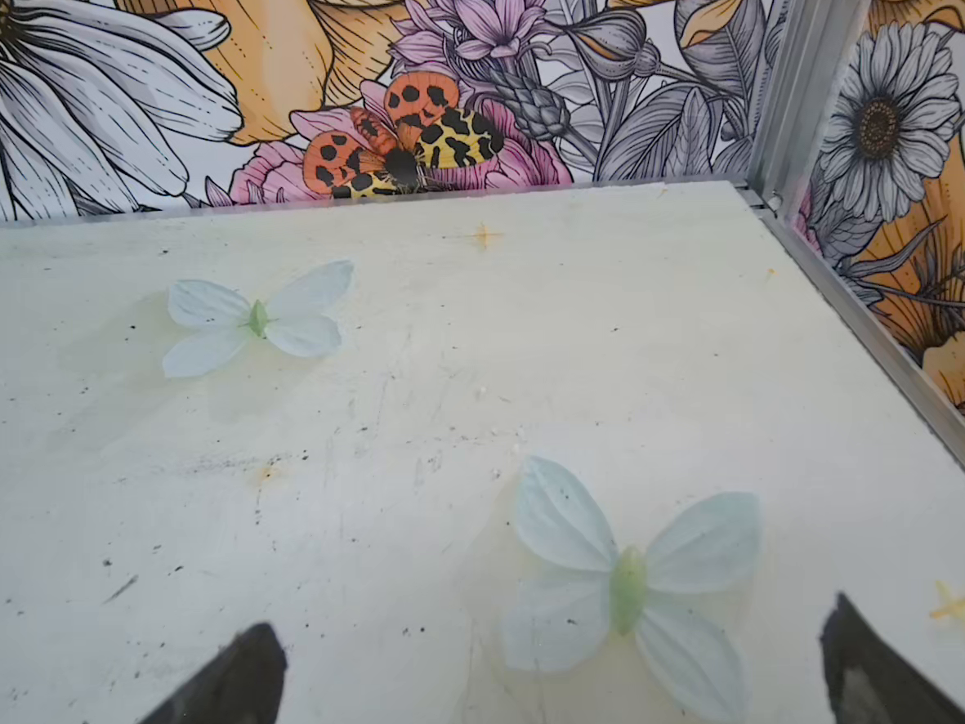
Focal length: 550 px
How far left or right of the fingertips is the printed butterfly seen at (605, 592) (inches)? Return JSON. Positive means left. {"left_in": -0.8}
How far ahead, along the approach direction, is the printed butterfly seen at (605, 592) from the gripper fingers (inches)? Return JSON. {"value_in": 3.3}
